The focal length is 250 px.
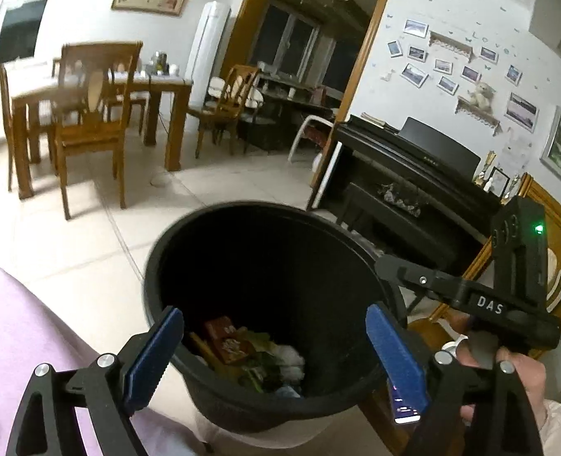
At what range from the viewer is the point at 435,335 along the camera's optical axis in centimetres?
58.4

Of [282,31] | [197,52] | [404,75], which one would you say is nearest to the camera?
[404,75]

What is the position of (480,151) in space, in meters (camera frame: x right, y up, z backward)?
(1.411, 0.562, -1.332)

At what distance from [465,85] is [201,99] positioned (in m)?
3.130

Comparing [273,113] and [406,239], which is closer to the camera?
[406,239]

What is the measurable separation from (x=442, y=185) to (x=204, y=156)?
86.27 inches

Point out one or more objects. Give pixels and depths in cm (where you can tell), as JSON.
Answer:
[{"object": "black trash bin", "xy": [239, 412]}, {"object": "tiled floor", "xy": [87, 249], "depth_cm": 107.6}, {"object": "black piano", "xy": [408, 158], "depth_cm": 142.0}, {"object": "red snack packet", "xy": [231, 342]}]

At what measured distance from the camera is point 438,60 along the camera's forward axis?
1.389 meters

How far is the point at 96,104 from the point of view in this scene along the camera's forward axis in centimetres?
98.7

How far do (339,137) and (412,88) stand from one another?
81.5 cm

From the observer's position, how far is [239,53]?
3.202 m

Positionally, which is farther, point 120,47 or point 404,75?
point 404,75

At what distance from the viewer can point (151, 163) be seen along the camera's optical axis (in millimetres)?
2074

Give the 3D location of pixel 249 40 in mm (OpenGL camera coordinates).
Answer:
(-452, 2926, -3148)

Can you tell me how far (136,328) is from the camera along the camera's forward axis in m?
0.859

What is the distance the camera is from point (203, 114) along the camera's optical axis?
7.904 ft

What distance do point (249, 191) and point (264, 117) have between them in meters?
1.286

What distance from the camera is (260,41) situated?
348.0 centimetres
